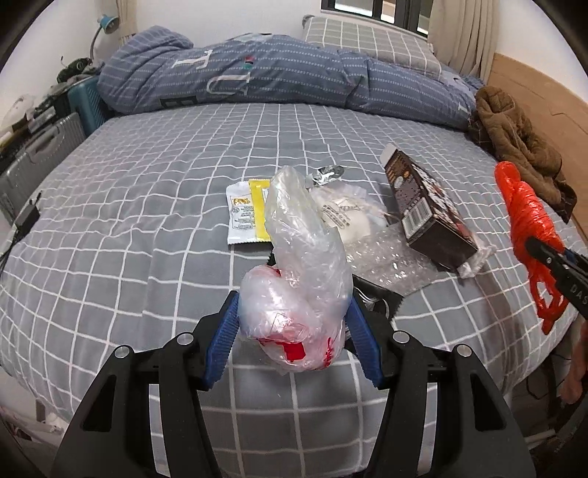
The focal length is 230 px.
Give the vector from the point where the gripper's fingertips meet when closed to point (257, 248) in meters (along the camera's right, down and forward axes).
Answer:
(-0.035, -0.028, 0.104)

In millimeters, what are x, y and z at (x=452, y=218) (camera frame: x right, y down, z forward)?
(170, -25, 195)

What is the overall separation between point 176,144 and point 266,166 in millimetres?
248

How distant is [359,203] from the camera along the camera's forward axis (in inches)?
10.04

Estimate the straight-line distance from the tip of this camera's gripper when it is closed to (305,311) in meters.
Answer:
0.037

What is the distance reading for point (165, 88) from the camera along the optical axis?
582 mm

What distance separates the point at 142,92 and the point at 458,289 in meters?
1.057

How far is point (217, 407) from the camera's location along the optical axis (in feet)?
0.420

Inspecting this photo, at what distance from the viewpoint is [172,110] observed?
63.5 cm

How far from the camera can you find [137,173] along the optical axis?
332 mm

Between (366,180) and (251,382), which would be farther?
(366,180)

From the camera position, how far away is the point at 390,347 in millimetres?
69

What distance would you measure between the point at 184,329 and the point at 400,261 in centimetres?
20.8

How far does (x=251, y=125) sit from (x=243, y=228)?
384 millimetres

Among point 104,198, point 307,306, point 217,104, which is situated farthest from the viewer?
point 217,104

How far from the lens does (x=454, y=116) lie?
0.666 m

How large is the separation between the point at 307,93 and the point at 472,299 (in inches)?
28.08

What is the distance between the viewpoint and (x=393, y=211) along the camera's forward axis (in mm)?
286

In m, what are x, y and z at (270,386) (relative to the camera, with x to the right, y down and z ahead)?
(-0.016, 0.109, 0.145)

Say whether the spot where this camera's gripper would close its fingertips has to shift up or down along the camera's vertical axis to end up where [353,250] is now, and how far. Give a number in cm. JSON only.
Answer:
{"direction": "up", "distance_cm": 2.7}

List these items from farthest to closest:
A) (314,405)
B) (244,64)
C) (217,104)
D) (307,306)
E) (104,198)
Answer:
(217,104) > (244,64) > (104,198) > (314,405) > (307,306)

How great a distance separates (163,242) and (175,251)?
2.5 cm

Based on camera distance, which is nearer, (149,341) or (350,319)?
(350,319)

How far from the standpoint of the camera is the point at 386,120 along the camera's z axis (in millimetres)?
650

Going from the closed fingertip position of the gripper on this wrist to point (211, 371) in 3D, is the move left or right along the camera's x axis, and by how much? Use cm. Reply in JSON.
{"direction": "left", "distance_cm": 2.7}

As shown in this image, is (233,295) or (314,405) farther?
(314,405)

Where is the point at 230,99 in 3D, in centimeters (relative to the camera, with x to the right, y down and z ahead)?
(-20.8, -48.5, 64.4)
